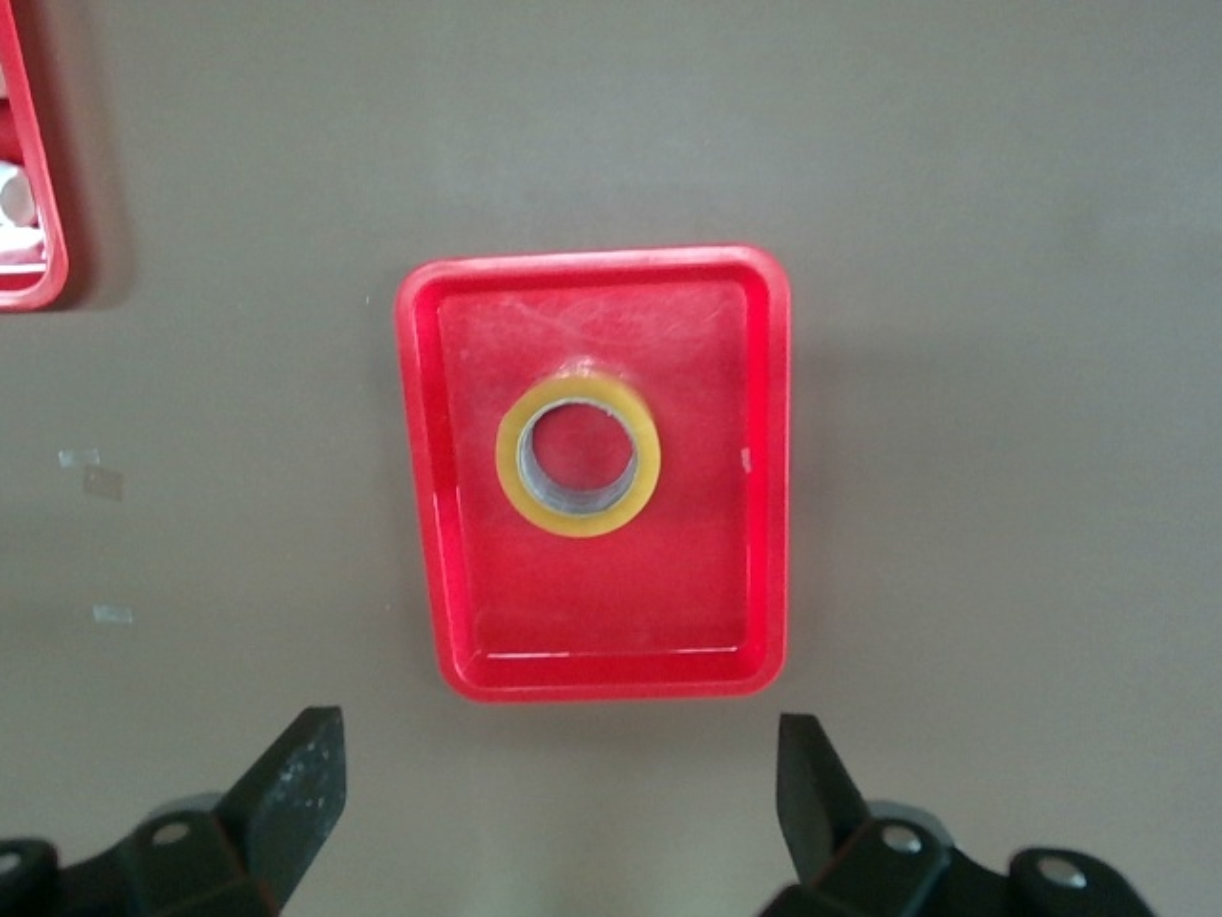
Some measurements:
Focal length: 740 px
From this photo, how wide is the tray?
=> Around 10.6 inches
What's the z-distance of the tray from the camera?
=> Around 23.0 inches
